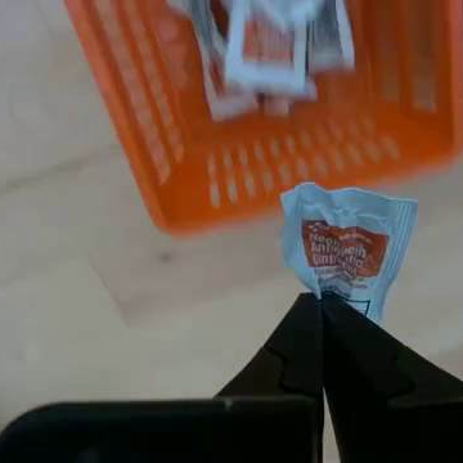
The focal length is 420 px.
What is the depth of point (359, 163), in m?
0.16
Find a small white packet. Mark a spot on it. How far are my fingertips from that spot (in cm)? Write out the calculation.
Where the fingertips would meet: at (316, 308), depth: about 11.0 cm
Small white packet: at (329, 27), depth: about 16.5 cm
Ahead = object depth - fingertip depth = 16.5 - 11.0 = 5.5 cm
Right of the fingertips: about 1.1 cm
Down from the fingertips: about -10.2 cm
Total distance = sqrt(ahead^2 + right^2 + down^2) = sqrt(5.5^2 + 1.1^2 + (-10.2)^2) = 11.6 cm
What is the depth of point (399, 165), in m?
0.15
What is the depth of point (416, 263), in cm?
23.3
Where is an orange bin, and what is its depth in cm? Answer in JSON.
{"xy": [381, 130], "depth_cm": 17.0}
